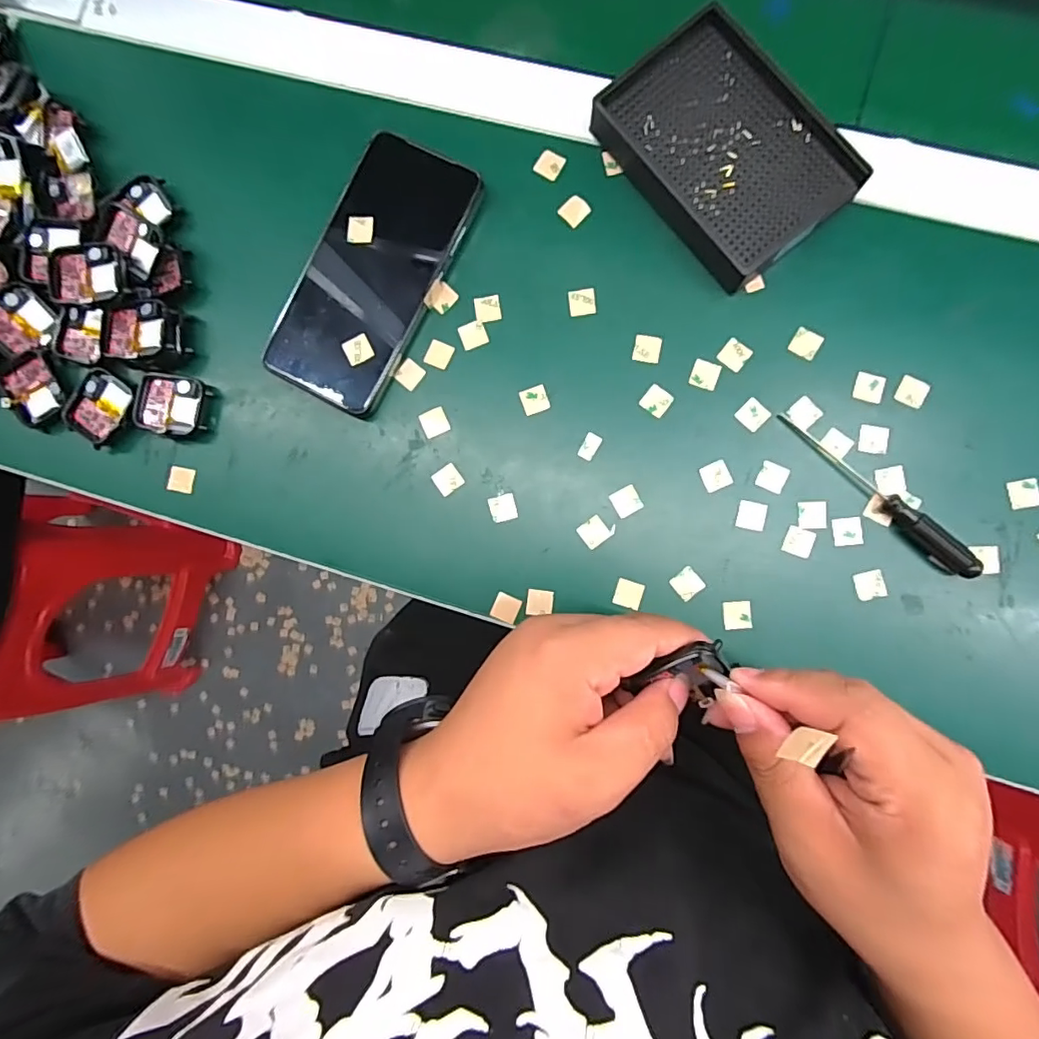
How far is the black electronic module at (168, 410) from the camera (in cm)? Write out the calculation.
Edge pixels: (134, 407), (211, 407)
Actual size across the view: about 4.9 cm
Apparent size = 211 - 134 = 77 px
Focal length: about 530 px
Distance from the camera = focal length * actual size / apparent size = 530 * 4.9 / 77 = 33.7 cm
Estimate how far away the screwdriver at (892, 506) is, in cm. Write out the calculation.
Edge pixels: (775, 416), (976, 578)
Actual size across the view: about 14.5 cm
Apparent size = sqrt((976 - 775)^2 + (578 - 416)^2) = 258 px
Distance from the camera = focal length * actual size / apparent size = 530 * 14.5 / 258 = 29.8 cm
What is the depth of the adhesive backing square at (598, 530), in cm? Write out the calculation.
Edge pixels: (585, 546), (614, 525)
Actual size across the view: about 2.1 cm
Apparent size = sqrt((614 - 585)^2 + (546 - 525)^2) = 36 px
Distance from the camera = focal length * actual size / apparent size = 530 * 2.1 / 36 = 30.9 cm
